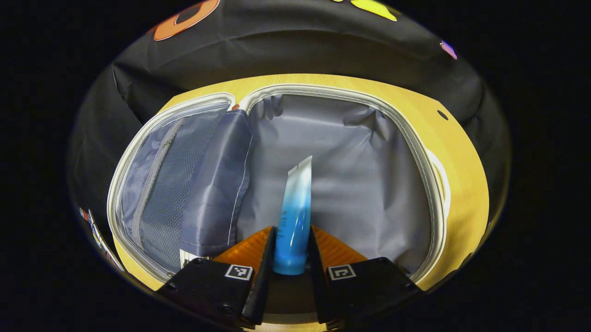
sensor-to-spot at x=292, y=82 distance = 31.1 centimetres
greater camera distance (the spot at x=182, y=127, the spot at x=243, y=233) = the spot at x=182, y=127
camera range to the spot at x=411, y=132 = 12.3 centimetres
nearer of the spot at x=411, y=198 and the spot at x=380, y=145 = the spot at x=411, y=198
